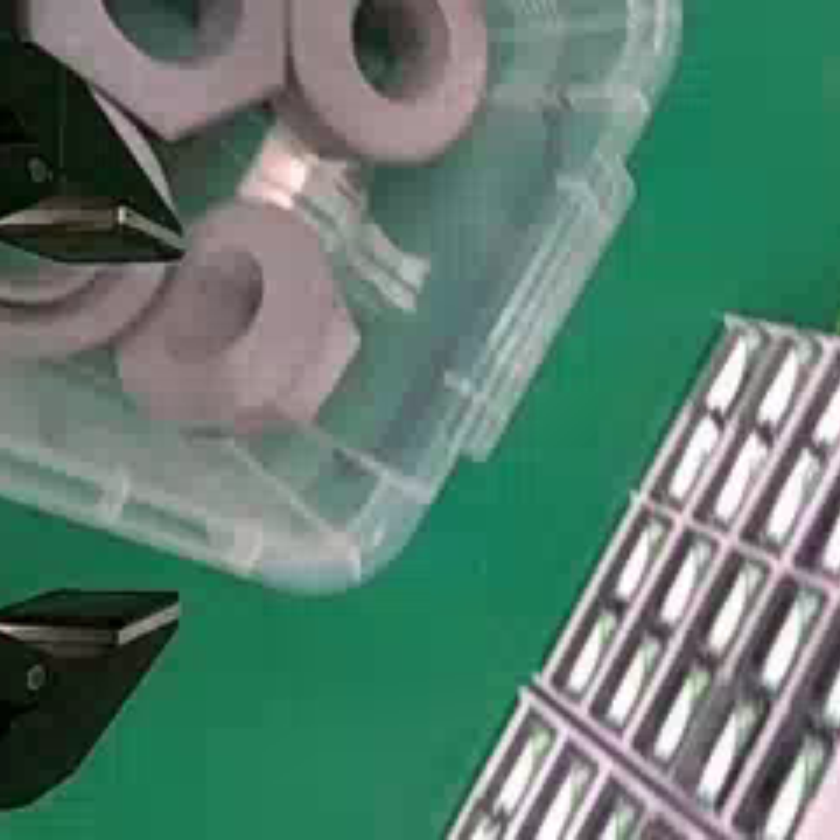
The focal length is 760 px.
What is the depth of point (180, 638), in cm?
40.1
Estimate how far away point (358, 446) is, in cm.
31.6
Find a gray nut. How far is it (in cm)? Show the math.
Pixel: (239, 351)
Edge pixels: (190, 426), (310, 232)
Size in pixels = sqrt((310 - 190)^2 + (426 - 232)^2) = 228 px
Physical size: about 9.0 cm
Depth = focal length * physical size / size in pixels = 760 * 9.0 / 228 = 30.0 cm
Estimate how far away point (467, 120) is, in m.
0.348
